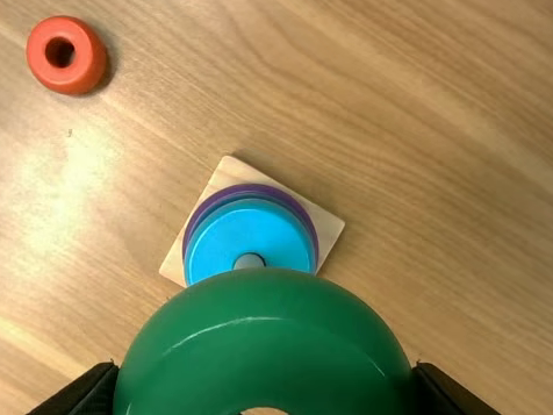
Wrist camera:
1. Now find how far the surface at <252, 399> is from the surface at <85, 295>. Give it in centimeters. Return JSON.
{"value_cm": 24}
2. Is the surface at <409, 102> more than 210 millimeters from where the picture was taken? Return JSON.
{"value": true}
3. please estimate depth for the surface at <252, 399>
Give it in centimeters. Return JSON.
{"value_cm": 8}
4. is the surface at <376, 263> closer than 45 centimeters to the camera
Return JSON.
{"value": true}
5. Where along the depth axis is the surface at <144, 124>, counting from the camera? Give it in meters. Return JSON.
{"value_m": 0.28}
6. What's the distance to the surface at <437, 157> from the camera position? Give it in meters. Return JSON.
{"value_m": 0.29}
